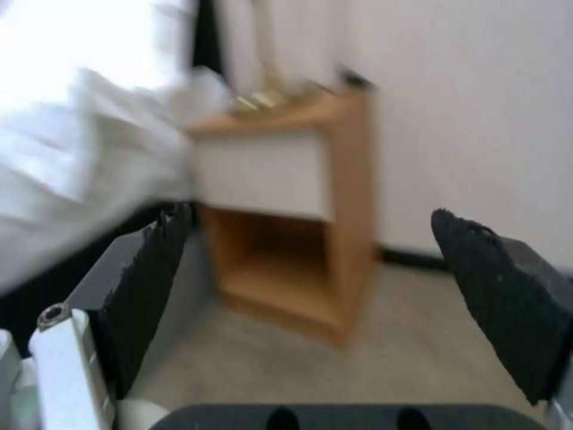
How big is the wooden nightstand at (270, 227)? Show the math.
True span ~ 47.1 cm
Edge pixels: (208, 237), (373, 212)
Span in pixels = sqrt((373 - 208)**2 + (237 - 212)**2) = 167 px
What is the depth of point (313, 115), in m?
0.559
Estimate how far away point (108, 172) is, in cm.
55.7
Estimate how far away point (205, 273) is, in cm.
91.5
